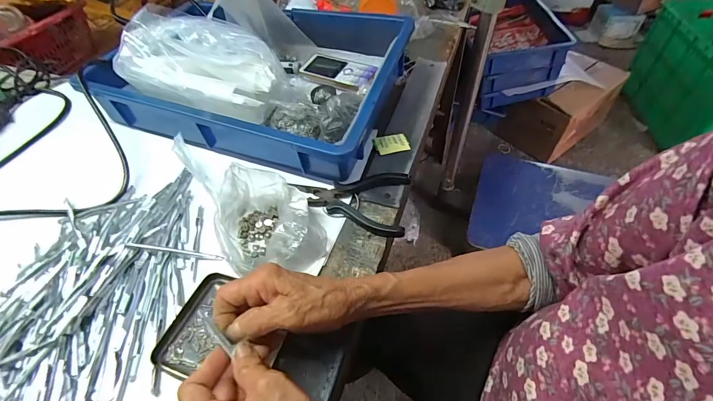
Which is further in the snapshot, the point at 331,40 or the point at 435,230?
the point at 435,230

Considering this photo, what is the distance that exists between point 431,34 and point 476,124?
2.737 feet

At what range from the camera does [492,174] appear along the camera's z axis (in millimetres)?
1139

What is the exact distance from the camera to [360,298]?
295 mm

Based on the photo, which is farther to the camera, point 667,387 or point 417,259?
point 417,259

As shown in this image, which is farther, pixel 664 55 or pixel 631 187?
pixel 664 55

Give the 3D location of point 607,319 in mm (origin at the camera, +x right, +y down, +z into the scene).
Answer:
(164, 78, 236)

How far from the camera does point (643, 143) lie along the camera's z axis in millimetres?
1491

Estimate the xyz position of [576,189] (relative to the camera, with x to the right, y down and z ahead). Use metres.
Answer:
(0.706, -0.036, 1.153)

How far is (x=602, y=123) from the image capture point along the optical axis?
149.7cm

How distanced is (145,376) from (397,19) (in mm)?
547

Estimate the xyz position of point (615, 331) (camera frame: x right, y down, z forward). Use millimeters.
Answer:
(163, 82, 227)

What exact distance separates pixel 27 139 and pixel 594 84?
1587mm

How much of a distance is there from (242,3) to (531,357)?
581 mm

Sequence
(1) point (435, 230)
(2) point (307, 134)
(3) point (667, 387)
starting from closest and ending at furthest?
(3) point (667, 387)
(2) point (307, 134)
(1) point (435, 230)

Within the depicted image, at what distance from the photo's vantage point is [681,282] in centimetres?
18.2

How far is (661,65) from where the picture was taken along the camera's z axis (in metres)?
1.390

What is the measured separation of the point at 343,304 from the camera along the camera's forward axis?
0.931ft

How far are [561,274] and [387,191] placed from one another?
20.9cm

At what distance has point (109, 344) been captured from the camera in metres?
0.331

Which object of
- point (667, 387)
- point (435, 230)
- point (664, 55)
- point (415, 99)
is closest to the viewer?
point (667, 387)

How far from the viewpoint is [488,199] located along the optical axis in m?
1.106

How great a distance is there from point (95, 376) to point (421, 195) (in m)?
1.062
